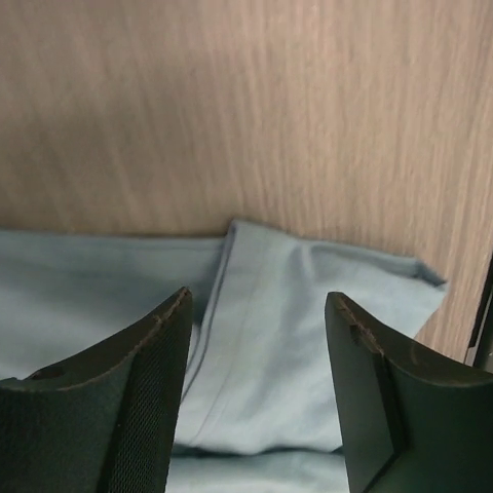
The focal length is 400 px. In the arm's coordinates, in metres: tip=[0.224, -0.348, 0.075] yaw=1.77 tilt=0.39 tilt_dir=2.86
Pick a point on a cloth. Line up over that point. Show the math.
Cloth: at (29, 298)
Spot straight below the gripper: (241, 226)
Offset right in the image ≈ -0.105 m
Offset up in the image ≈ -0.029 m
Image right, in the arm's axes = (cos(yaw), sin(yaw)) = (cos(1.77), sin(1.77)) = (-0.198, 0.980)
Image up, in the arm's axes = (-sin(yaw), cos(yaw)) = (-0.980, -0.198)
Move = offset right × image right + offset up × image up = -0.105 × (-0.198, 0.980) + (-0.029) × (-0.980, -0.198) = (0.049, -0.097) m
Goal = tip + move = (0.224, -0.348) + (0.049, -0.097) = (0.273, -0.445) m
Length of the move = √(0.049² + (-0.097)²) = 0.109 m
Already lined up (within 0.02 m)? 0.109 ≥ 0.02, so no
